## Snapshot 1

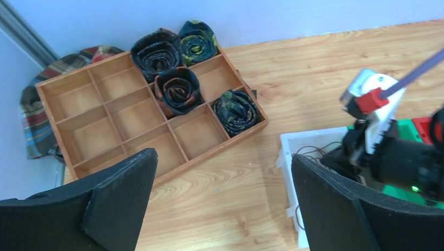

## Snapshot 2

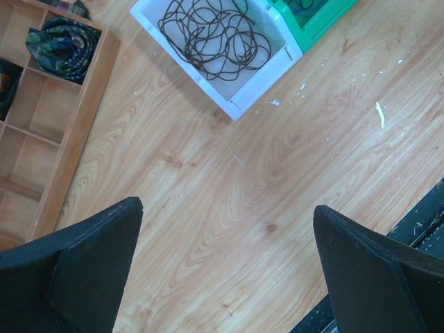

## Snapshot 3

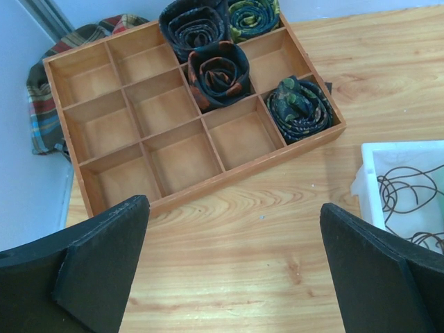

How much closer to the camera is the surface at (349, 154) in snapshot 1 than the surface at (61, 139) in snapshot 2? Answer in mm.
178 mm
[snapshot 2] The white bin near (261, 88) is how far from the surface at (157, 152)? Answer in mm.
178 mm
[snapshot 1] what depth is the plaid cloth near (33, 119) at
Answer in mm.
440 mm
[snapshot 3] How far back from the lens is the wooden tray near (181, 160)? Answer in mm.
427 mm
